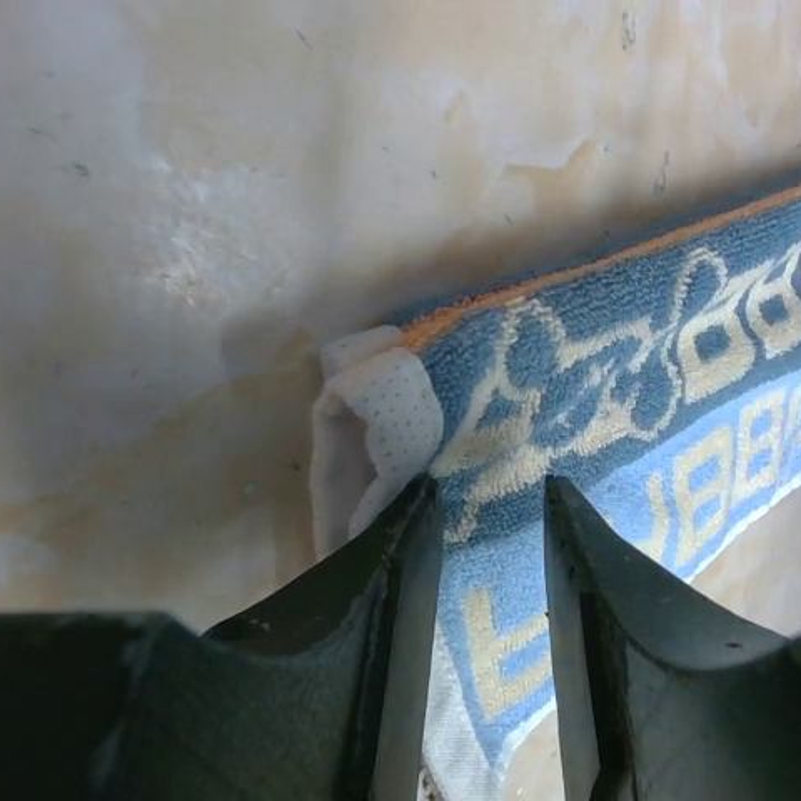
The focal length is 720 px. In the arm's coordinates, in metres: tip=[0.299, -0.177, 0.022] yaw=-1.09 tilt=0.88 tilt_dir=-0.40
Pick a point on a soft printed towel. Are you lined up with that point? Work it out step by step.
Soft printed towel: pixel (644, 371)
Where the gripper would land if lowered vertically: (471, 485)
Offset right in the picture ≈ 0.057 m
Offset up in the picture ≈ 0.014 m
Picture right, in the arm's axes = (cos(yaw), sin(yaw)) = (cos(-1.09), sin(-1.09)) = (0.462, -0.887)
Picture up, in the arm's axes = (-sin(yaw), cos(yaw)) = (0.887, 0.462)
Move = offset right × picture right + offset up × picture up = 0.057 × (0.462, -0.887) + 0.014 × (0.887, 0.462) = (0.039, -0.044) m
New position = tip + move = (0.299, -0.177) + (0.039, -0.044) = (0.338, -0.221) m
Length of the move = √(0.039² + (-0.044)²) = 0.059 m
Lined up (within 0.02 m)? 0.059 ≥ 0.02, so no
